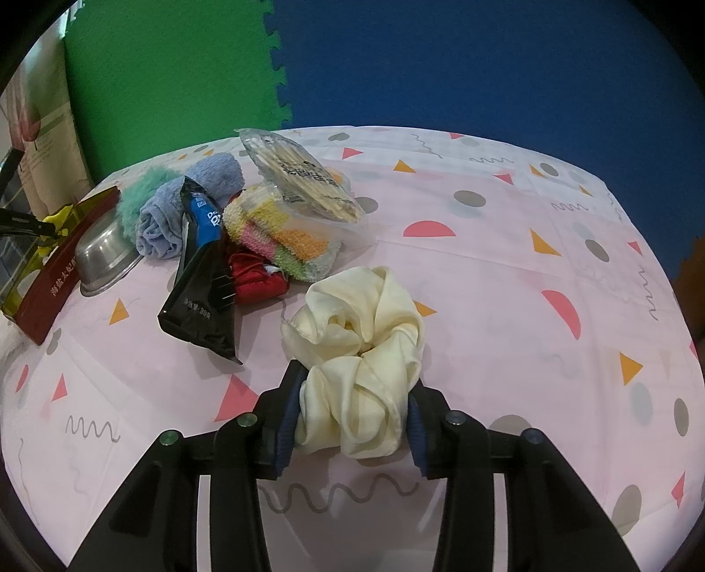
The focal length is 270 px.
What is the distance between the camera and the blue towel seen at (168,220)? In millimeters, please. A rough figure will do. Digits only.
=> 166
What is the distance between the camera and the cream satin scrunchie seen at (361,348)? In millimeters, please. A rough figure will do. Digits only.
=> 102
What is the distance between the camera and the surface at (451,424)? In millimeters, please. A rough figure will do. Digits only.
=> 72
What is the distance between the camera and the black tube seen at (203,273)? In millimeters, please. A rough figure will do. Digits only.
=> 112
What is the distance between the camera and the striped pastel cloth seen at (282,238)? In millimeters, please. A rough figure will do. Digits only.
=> 132
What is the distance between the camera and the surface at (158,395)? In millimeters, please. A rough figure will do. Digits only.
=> 116
